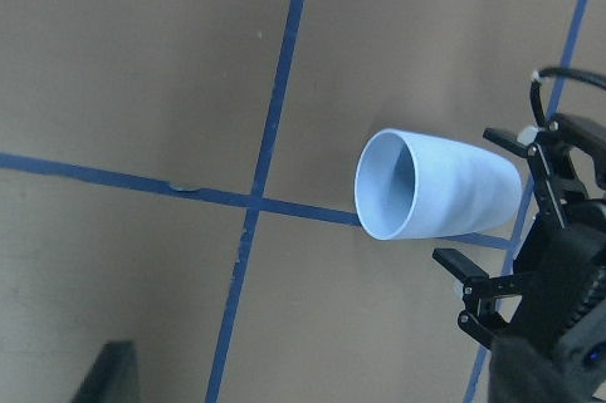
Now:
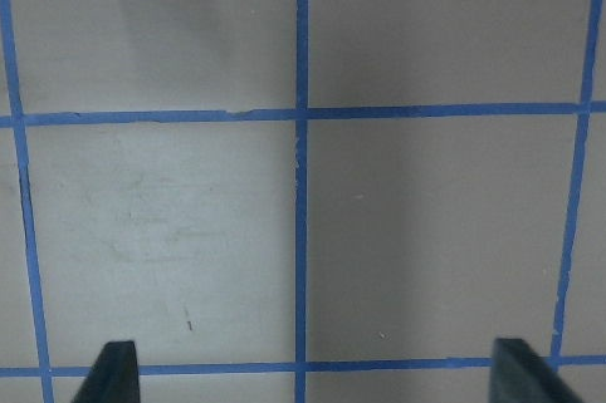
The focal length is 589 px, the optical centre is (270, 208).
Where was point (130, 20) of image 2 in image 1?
[81, 49]
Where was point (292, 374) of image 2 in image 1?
out of view
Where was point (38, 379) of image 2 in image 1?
out of view
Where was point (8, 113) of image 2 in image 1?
out of view
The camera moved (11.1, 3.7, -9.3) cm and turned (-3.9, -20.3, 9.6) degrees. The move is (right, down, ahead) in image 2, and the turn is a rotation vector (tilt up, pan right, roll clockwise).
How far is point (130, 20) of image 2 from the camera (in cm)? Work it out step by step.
Match in image 1: (81, 49)
Lens distortion: small
Without the rotation = (81, 49) rotated by (3.9, 20.3, -9.6) degrees = (267, 31)
Shift in x = 267 − 130 = 137 px
Pixels from centre = 267 − 270 = -3 px
Depth = (focal length × move right − pixels from centre × move ahead) ÷ shift = (589 × 11.1 − (-3) × (-9.3)) ÷ 137 = (6537.9 − 27.9) ÷ 137 = 6510 ÷ 137 = 47.5 cm
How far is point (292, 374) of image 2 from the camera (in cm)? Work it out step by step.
Match in image 1: out of view, so can't triangulate
Depth by eye ≈ 55.5 cm
